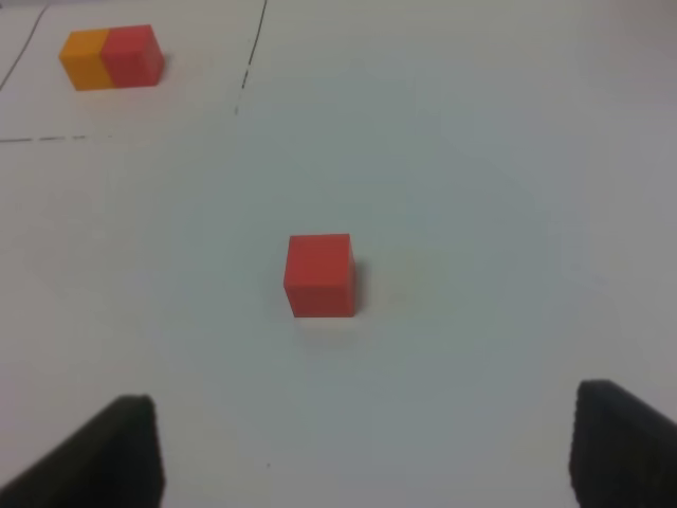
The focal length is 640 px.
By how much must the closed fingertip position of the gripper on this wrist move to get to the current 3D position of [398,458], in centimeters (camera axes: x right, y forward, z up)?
(3.0, 23.7, -8.1)

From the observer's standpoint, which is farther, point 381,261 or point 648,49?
point 648,49

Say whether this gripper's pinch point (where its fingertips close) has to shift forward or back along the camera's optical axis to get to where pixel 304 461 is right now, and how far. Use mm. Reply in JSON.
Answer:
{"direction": "forward", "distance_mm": 242}

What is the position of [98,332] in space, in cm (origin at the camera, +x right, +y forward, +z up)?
(-16.1, 43.6, -5.1)

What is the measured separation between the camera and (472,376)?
1.257ft

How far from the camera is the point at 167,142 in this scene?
0.56 meters

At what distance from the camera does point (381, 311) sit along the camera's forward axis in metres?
0.42

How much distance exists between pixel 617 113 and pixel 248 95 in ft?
1.03

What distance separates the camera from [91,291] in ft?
1.51

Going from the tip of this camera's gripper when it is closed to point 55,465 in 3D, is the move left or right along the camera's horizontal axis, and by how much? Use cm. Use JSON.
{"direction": "left", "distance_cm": 4.4}

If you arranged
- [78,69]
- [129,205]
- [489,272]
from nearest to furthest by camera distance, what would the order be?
[489,272], [129,205], [78,69]

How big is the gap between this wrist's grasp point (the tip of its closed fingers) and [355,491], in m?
0.25

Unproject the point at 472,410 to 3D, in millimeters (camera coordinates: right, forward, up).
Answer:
(79, 370, -88)

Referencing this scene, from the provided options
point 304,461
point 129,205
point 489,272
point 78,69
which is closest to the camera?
point 304,461

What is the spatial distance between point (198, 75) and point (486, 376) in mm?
405

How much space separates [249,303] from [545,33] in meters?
0.38

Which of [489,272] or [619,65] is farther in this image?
[619,65]

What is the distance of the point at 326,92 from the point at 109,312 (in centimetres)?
27.2

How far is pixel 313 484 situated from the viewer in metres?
0.35

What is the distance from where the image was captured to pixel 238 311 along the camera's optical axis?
433mm

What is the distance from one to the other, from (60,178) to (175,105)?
0.12 meters

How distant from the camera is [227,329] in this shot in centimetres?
42.5

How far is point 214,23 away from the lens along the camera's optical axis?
67.2cm

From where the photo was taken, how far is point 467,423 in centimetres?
36.5

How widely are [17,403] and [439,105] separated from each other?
15.37 inches

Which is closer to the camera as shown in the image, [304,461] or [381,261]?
[304,461]

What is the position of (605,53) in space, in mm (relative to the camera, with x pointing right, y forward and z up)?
(235, 562, 179)
